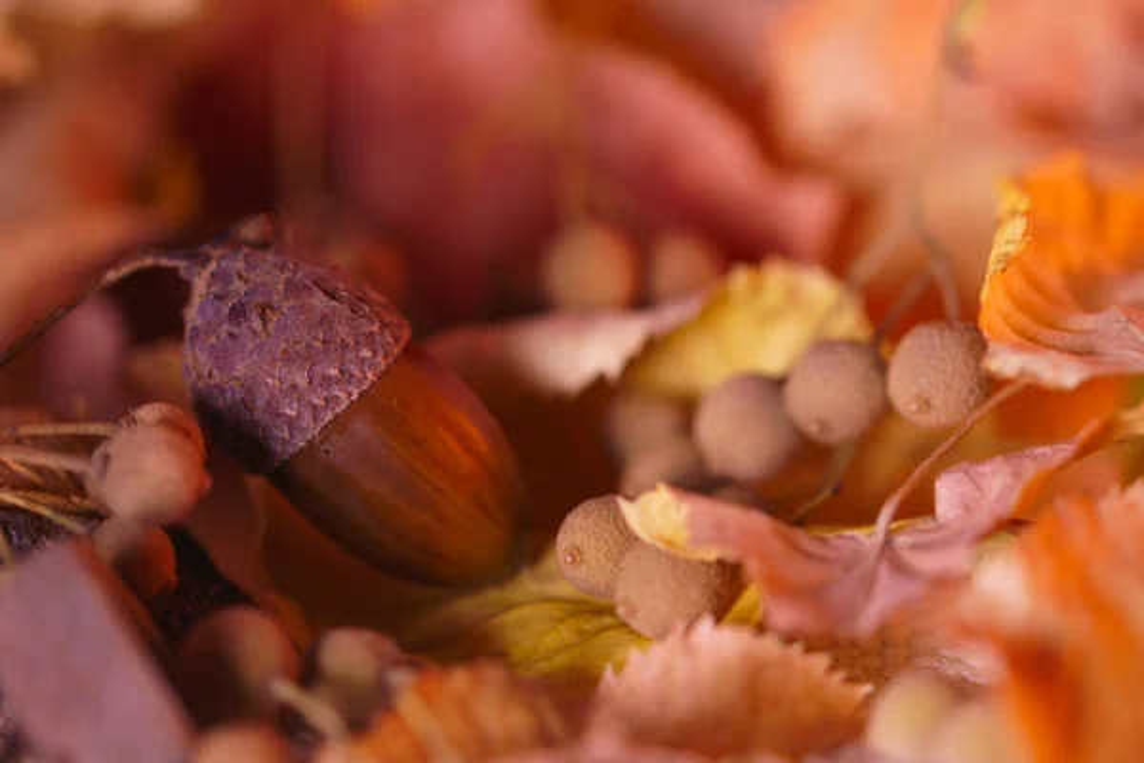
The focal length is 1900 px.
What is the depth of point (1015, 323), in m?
0.117
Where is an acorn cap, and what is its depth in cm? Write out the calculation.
Pixel: (279, 350)
Edge pixels: (189, 384), (393, 306)
Apparent size = sqrt((393 - 189)^2 + (384 - 306)^2) = 218 px
Physical size: about 1.4 cm
Depth = focal length * physical size / apparent size = 1900 * 1.4 / 218 = 12.2 cm
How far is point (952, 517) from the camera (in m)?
0.114
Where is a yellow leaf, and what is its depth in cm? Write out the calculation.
Pixel: (752, 329)
Edge pixels: (626, 380), (849, 290)
Apparent size = sqrt((849 - 626)^2 + (380 - 290)^2) = 240 px
Physical size: about 1.8 cm
Depth = focal length * physical size / apparent size = 1900 * 1.8 / 240 = 14.2 cm
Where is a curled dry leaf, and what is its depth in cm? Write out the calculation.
Pixel: (841, 557)
Edge pixels: (643, 538), (1108, 432)
Apparent size = sqrt((1108 - 643)^2 + (538 - 432)^2) = 477 px
Physical size: about 2.8 cm
Depth = focal length * physical size / apparent size = 1900 * 2.8 / 477 = 11.2 cm
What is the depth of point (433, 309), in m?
0.164
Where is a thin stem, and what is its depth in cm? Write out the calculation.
Pixel: (937, 454)
Edge pixels: (874, 533), (1017, 380)
Apparent size = sqrt((1017 - 874)^2 + (533 - 380)^2) = 209 px
Physical size: about 1.3 cm
Depth = focal length * physical size / apparent size = 1900 * 1.3 / 209 = 11.8 cm
